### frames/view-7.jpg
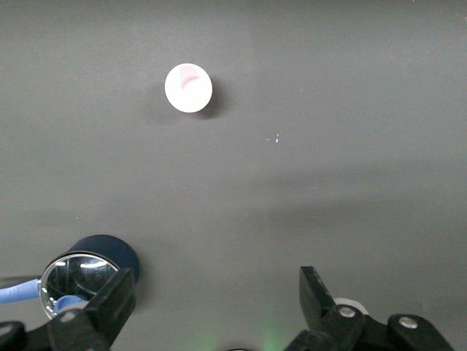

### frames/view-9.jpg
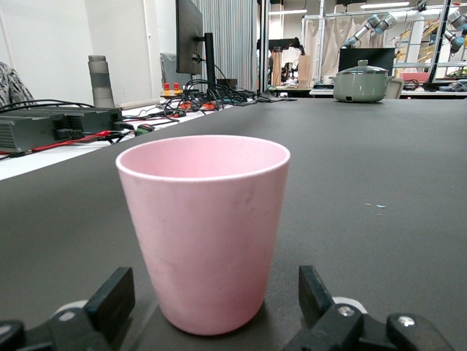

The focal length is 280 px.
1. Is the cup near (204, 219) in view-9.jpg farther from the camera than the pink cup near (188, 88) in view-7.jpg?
no
